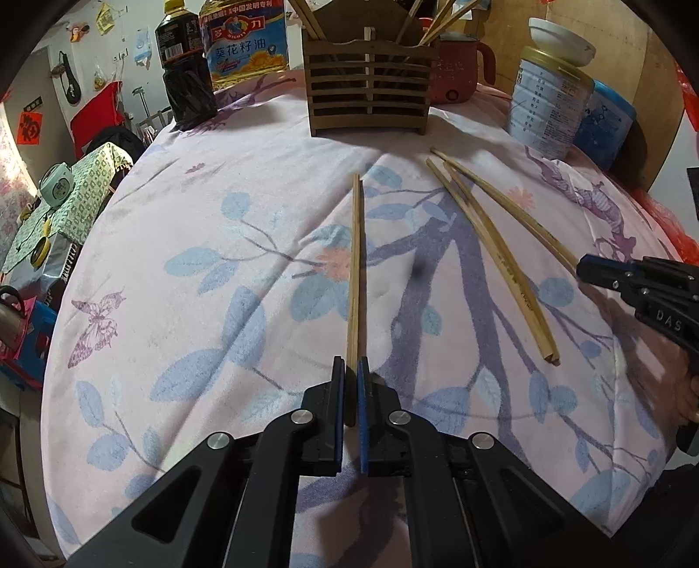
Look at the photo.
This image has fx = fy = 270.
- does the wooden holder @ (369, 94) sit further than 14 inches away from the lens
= no
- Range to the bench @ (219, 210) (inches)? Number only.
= 7.7
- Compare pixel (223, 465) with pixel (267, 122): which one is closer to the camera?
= pixel (223, 465)
